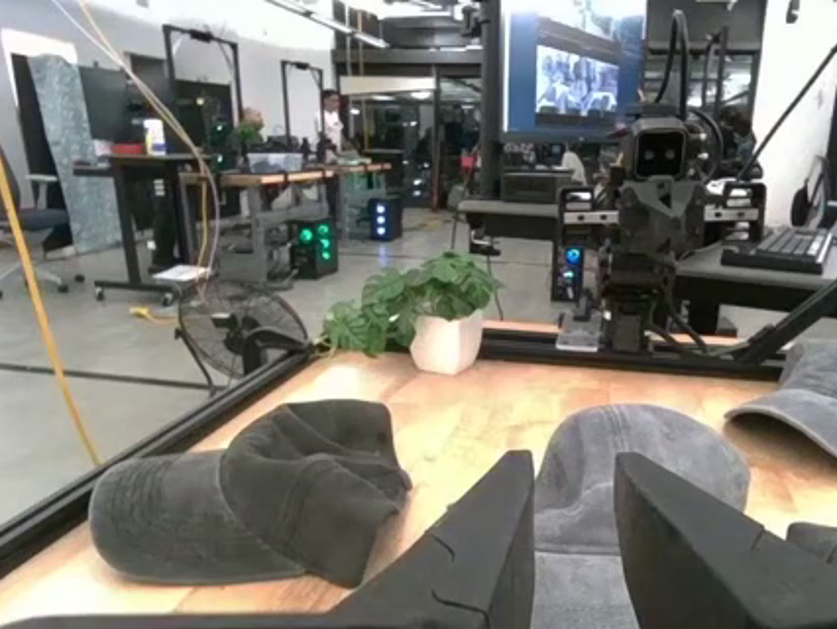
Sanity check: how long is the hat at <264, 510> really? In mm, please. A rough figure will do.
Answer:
approx. 195 mm
